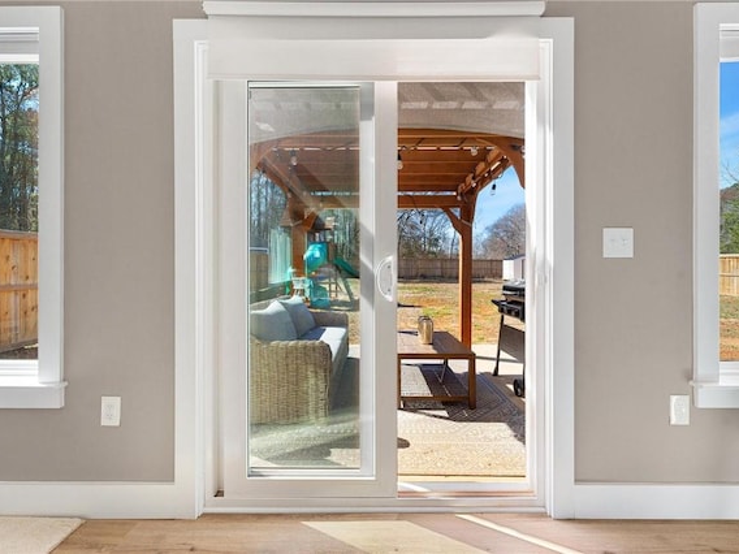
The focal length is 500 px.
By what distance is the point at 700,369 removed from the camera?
213cm

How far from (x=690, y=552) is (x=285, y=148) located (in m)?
2.32

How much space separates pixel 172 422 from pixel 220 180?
43.1 inches

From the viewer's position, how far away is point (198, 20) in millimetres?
2162

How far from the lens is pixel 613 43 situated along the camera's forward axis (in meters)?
2.15

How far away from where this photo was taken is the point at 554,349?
2.15 meters

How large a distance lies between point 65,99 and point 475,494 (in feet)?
8.35

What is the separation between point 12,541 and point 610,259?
2.71 m

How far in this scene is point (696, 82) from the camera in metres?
2.13

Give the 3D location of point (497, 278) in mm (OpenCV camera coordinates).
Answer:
(1354, 20, 5266)

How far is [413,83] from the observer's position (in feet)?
8.33

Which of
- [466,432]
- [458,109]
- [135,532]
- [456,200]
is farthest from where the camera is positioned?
[456,200]

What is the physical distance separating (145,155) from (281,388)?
119 cm

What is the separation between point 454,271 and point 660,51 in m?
3.52

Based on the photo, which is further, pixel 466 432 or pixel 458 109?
pixel 466 432

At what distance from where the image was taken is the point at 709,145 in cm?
213

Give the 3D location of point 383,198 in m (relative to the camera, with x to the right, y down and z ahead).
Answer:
(0.06, -0.35, 2.23)

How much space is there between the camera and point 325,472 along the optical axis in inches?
89.5

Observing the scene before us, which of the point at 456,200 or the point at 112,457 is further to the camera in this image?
the point at 456,200

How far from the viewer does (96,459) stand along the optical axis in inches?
86.5

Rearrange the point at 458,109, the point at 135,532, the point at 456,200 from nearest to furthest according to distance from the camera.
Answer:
the point at 135,532 < the point at 458,109 < the point at 456,200

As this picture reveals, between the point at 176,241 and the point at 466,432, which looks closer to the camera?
the point at 176,241

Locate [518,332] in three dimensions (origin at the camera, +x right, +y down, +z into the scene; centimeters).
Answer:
(144, 53, 481)
